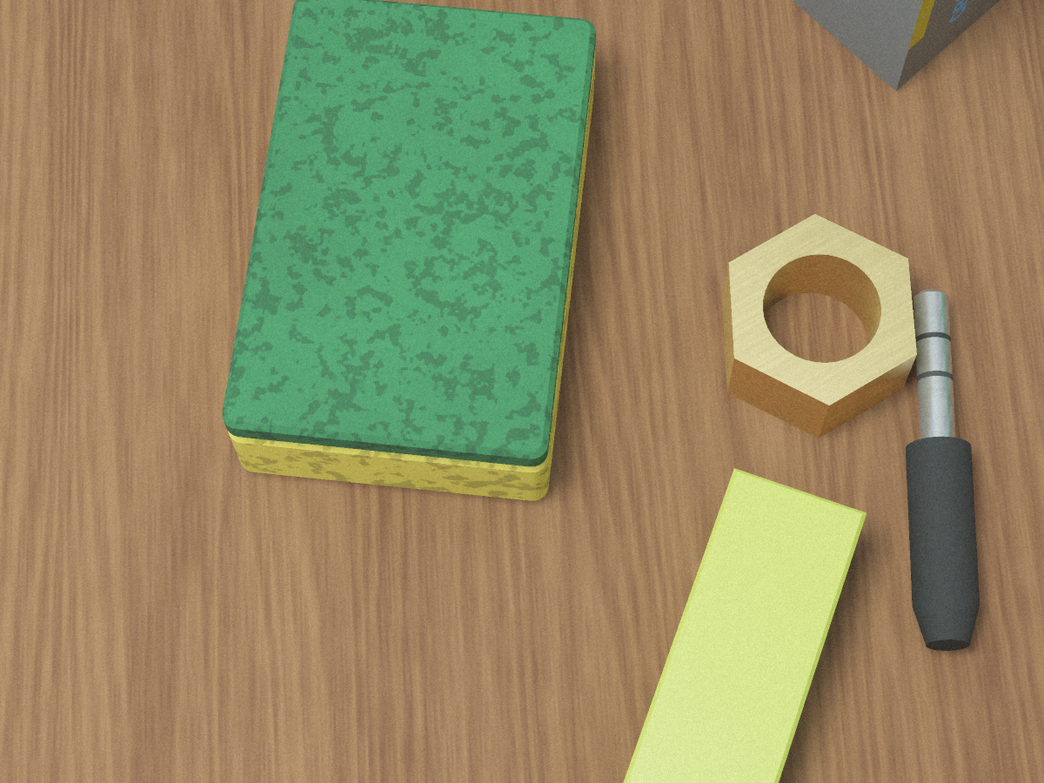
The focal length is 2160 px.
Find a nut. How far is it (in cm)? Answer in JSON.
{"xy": [839, 277], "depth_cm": 39.4}
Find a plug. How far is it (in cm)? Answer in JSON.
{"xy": [940, 491], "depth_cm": 37.6}
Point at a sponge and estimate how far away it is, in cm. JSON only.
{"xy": [414, 249], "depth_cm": 37.9}
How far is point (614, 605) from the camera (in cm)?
38.1
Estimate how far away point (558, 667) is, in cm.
37.7
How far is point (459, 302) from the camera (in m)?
0.375
